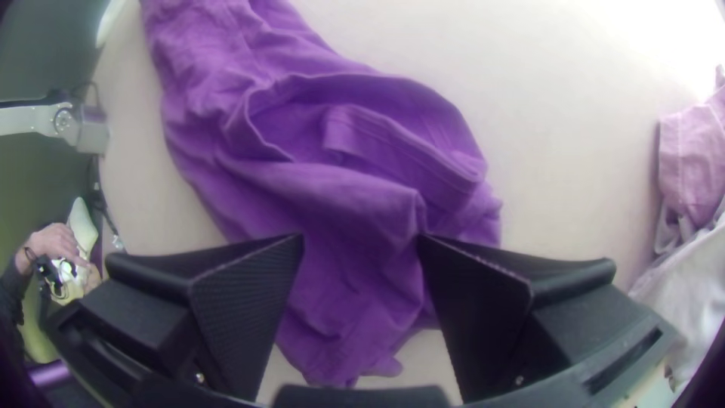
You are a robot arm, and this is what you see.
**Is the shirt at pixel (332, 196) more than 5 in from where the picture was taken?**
no

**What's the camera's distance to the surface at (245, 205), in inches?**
5 in

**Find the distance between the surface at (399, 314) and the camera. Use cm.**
11 cm

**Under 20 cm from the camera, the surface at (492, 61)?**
yes

